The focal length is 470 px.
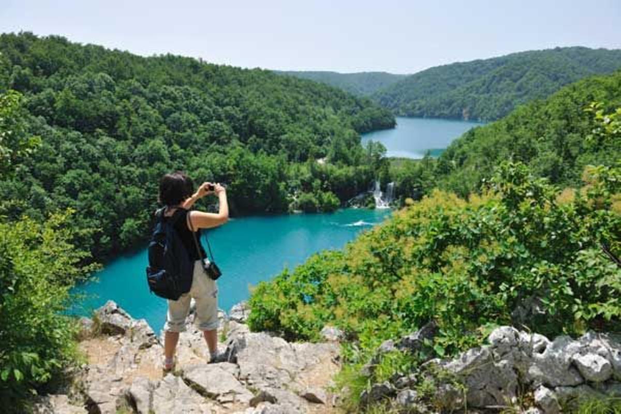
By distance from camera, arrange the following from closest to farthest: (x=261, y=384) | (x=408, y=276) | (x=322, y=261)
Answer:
(x=261, y=384), (x=408, y=276), (x=322, y=261)

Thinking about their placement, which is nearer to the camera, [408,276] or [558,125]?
[408,276]

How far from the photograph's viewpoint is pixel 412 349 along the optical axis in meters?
3.52

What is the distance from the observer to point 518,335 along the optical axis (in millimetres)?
3215

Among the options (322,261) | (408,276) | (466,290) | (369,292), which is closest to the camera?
(466,290)

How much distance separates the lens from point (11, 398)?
151 inches

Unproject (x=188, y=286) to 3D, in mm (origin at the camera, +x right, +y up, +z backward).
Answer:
(-1096, -719, -4188)

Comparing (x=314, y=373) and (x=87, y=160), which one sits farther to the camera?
(x=87, y=160)

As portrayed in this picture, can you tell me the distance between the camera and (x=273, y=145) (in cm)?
7569

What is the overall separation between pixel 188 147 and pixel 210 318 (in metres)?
58.8

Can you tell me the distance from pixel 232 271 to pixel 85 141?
2484 centimetres

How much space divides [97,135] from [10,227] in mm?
50196

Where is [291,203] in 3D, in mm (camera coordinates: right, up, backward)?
(-2278, 468, -56156)

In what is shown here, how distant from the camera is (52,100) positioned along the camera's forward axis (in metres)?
50.2

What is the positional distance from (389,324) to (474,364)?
1.48 meters

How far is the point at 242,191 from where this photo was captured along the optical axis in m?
55.1

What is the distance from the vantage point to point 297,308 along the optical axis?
23.4 ft

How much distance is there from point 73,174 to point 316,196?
26.6 meters

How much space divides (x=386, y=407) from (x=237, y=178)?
5330 cm

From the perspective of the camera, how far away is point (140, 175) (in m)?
47.6

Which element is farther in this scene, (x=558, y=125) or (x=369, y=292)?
(x=558, y=125)

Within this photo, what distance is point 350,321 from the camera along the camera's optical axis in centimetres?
618

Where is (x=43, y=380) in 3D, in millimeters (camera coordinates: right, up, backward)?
(-2249, -1456, -3918)
